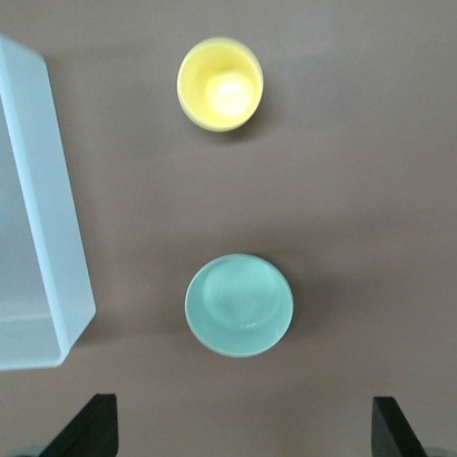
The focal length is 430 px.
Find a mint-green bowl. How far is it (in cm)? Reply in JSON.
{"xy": [240, 297], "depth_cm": 52.3}
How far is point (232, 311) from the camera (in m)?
0.526
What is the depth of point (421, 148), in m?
0.488
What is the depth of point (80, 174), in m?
0.495
